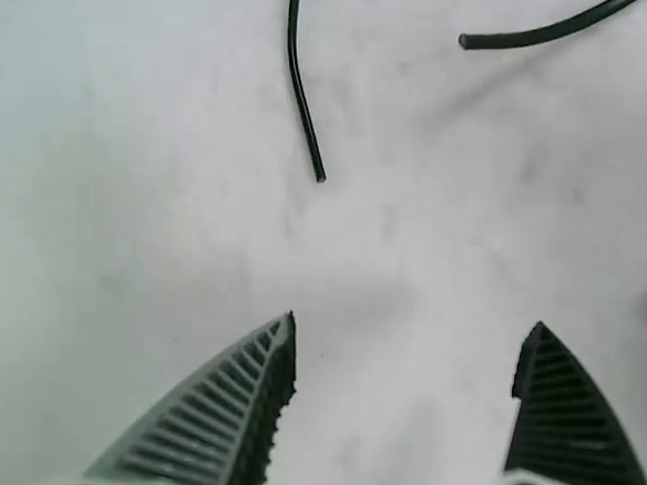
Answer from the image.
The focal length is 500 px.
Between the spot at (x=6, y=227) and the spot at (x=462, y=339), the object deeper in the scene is the spot at (x=6, y=227).
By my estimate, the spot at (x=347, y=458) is seven inches from the camera.
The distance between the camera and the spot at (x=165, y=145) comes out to eight inches.
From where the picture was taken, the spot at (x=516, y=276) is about six inches away.
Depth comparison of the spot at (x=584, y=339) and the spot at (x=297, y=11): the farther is the spot at (x=297, y=11).
